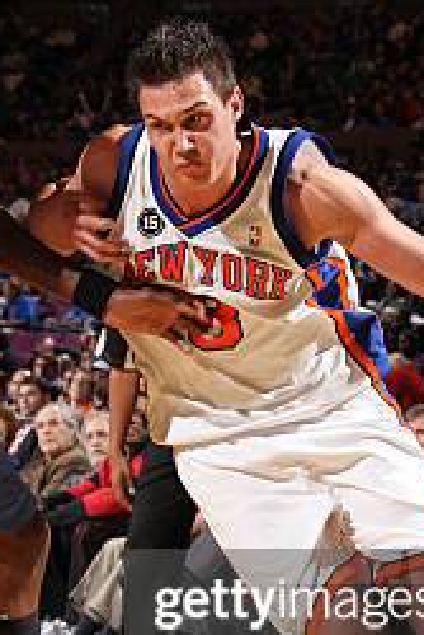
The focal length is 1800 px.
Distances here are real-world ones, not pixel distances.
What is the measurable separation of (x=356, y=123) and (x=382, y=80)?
0.98m

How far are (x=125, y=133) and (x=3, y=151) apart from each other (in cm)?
1811

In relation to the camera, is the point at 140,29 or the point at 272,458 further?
the point at 140,29

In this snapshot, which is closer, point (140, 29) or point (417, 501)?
point (417, 501)

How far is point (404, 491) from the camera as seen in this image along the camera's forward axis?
3939 millimetres

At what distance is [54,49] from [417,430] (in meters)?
17.8

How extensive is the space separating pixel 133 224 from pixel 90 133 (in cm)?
1815

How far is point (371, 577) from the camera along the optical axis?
3.95 m

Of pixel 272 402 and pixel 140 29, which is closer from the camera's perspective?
pixel 272 402

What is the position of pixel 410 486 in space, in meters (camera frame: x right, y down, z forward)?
(0.44, 0.37, 3.96)

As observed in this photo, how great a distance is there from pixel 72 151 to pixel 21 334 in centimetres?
708

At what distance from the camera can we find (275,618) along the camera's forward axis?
4.01 m

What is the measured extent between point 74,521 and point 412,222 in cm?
812

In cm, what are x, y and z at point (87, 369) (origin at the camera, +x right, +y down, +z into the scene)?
(-71, 30, 1030)

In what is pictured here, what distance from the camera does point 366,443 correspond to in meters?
4.00

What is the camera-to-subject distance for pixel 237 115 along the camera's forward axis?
13.5ft

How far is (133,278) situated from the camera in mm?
4129

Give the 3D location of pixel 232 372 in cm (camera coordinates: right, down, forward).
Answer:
(5, 12, 409)

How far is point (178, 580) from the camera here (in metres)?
6.83

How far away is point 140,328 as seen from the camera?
151 inches

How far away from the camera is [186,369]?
412 cm
